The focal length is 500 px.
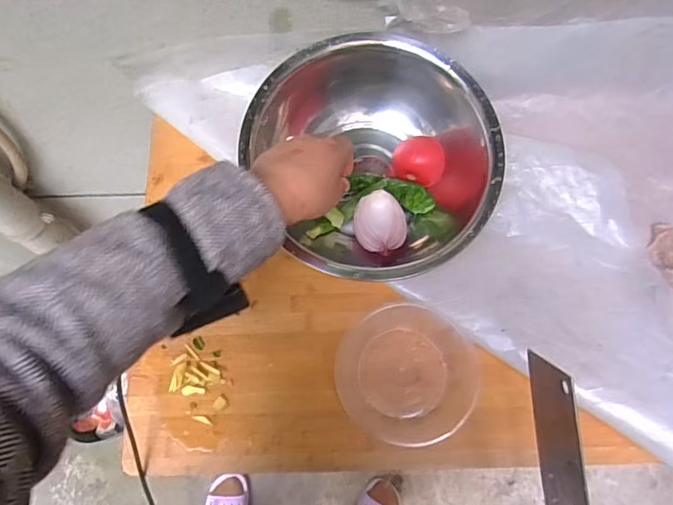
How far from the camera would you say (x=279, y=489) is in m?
1.321

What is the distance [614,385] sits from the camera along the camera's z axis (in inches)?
20.59

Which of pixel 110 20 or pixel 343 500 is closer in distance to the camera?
pixel 110 20

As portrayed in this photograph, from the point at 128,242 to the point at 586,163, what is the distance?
535 mm

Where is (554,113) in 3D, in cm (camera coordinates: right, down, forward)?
(28.4, -18.1, 65.0)

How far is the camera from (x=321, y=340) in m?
0.575

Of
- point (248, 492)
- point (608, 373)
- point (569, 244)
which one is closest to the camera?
point (608, 373)

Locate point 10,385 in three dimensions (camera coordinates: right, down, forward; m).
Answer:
(-0.167, 0.068, 0.255)

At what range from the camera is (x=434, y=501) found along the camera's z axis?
1.304 meters

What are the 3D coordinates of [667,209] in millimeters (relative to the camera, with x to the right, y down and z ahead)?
(416, -54, 624)

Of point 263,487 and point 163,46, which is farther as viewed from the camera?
point 263,487

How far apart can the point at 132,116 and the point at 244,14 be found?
0.846ft

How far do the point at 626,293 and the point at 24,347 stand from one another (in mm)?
583

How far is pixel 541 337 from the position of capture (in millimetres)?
546

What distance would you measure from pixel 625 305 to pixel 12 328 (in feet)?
1.904

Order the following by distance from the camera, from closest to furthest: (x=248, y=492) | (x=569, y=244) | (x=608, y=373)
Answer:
(x=608, y=373) < (x=569, y=244) < (x=248, y=492)

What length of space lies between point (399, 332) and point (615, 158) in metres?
0.372

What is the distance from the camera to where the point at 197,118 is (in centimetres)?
63.6

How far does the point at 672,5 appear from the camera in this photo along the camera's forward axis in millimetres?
560

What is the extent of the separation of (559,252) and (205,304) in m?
0.434

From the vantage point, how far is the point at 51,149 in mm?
798

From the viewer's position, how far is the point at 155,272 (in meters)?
0.310

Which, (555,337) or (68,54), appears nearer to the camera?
(555,337)
